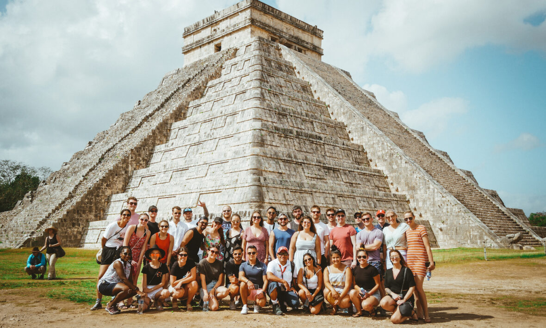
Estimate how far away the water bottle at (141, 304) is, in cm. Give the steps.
Edges: (141, 297), (140, 314)
Real size ≈ 25.0 cm
Size in the image = sqrt((141 - 140)^2 + (314 - 297)^2) = 17 px
Focal length ≈ 440 px
Depth = focal length * real size / size in the image = 440 * 25.0 / 17 = 647.1 cm
